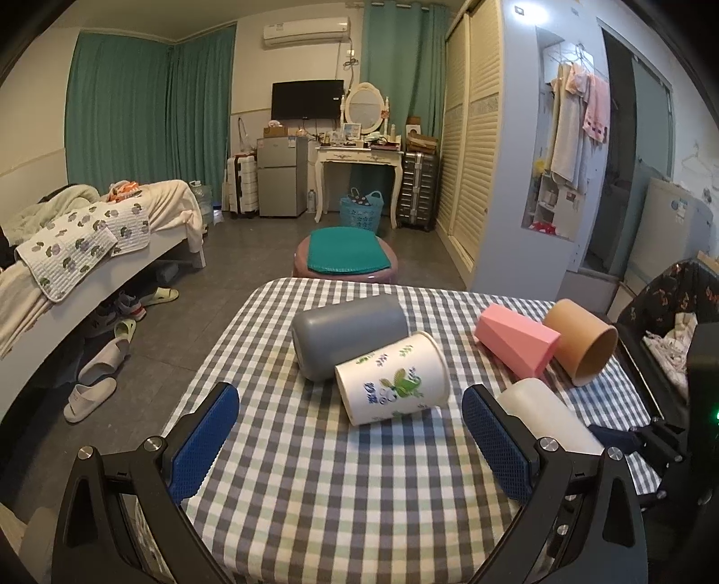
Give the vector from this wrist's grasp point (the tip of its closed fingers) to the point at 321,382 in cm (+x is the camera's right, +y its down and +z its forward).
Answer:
(-2.7, 3.8, 13.4)

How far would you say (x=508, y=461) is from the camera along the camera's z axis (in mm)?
67

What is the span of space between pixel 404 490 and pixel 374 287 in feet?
0.99

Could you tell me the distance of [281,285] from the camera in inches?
16.60

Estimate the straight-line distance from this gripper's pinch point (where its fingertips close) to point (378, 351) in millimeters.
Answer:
97

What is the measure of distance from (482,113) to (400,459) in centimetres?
181.3

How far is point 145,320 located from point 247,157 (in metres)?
1.86

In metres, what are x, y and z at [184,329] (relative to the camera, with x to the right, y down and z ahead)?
(-0.745, 0.096, 1.093)

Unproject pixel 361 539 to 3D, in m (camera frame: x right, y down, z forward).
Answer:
(0.008, 0.155, 0.137)

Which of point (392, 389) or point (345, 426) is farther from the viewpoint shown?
point (345, 426)

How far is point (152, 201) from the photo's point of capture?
40.85 inches

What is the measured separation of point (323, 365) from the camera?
236mm

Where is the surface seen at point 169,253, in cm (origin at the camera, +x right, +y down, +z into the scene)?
(-118.3, -35.6, 151.4)

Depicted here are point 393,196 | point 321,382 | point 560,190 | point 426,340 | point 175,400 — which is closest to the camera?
point 426,340

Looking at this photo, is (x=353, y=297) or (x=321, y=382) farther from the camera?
(x=353, y=297)

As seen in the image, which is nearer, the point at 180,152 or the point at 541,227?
the point at 541,227

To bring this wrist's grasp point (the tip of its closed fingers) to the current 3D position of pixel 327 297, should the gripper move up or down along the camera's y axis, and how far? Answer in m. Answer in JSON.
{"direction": "up", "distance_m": 0.050}

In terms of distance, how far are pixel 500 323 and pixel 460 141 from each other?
199.7cm

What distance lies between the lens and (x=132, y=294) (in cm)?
119.1

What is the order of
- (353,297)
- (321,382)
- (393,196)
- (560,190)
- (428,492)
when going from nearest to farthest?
(428,492)
(321,382)
(353,297)
(560,190)
(393,196)

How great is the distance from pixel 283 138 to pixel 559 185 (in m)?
2.20

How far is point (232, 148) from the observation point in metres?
2.53

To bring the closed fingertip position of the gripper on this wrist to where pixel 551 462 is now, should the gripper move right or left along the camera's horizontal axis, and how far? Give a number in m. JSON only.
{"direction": "right", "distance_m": 0.058}

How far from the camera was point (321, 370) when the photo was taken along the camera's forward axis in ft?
0.78

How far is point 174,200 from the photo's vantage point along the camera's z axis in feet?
3.86

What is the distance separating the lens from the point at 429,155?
2.01 metres

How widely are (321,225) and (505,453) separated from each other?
2440 millimetres
